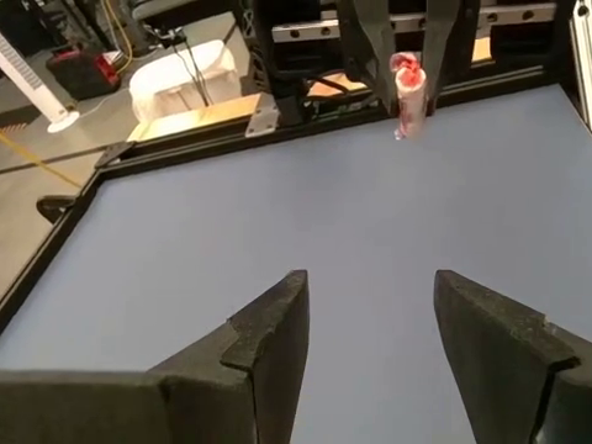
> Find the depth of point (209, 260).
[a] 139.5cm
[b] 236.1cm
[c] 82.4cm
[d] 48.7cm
d
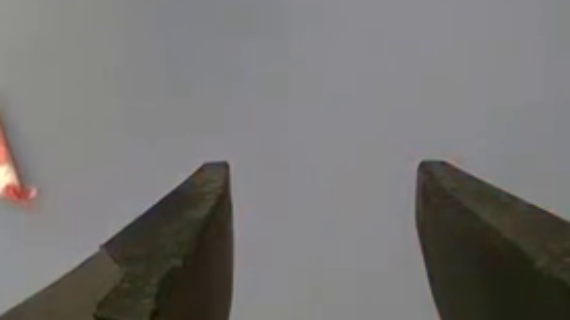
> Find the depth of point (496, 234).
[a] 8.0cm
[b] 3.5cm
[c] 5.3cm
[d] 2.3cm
a
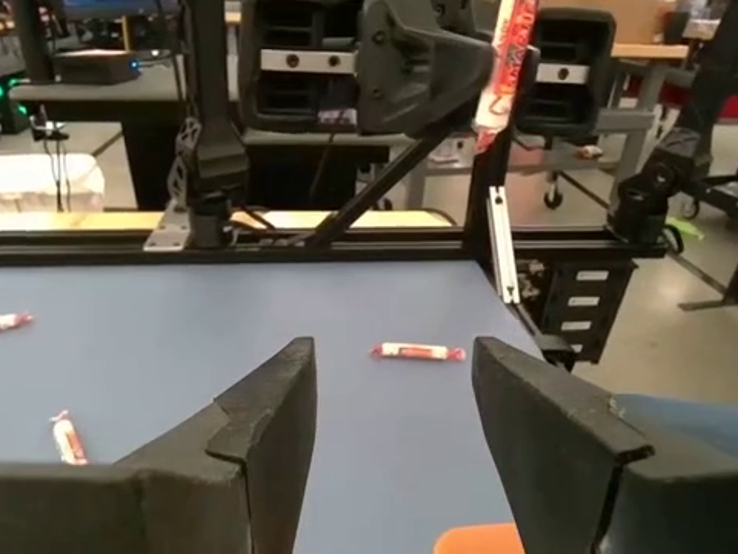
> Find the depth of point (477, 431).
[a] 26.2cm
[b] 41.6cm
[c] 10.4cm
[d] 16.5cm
b
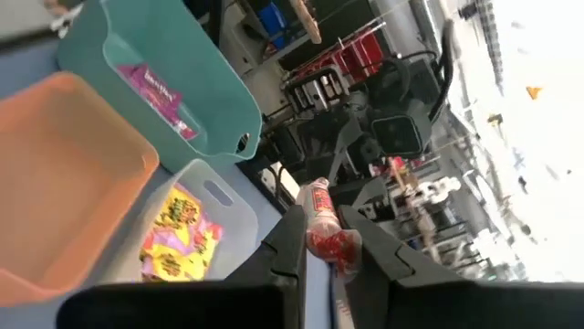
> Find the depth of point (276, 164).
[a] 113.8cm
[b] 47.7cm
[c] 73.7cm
c
